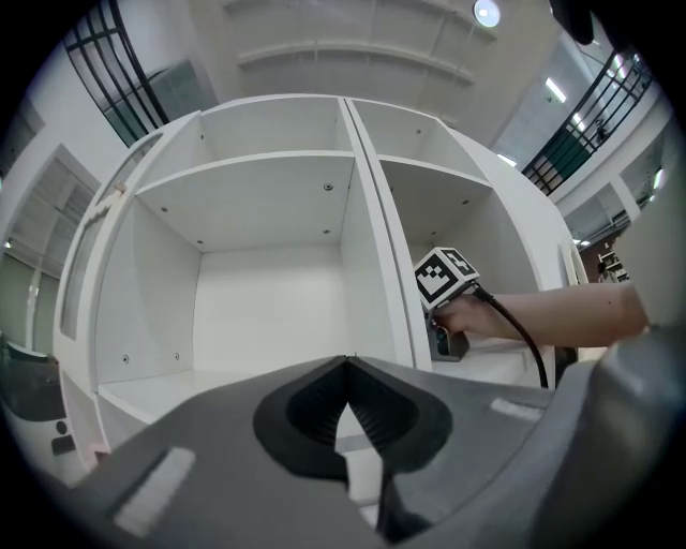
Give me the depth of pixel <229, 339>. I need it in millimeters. Close to 305 millimeters.
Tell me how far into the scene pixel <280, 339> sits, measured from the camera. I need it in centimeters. Close to 32.3 centimeters.
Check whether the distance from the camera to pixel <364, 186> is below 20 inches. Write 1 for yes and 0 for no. 1
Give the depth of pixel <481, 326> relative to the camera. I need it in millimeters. About 194 millimeters from the camera.
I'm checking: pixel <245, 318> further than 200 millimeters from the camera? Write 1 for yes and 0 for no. 1
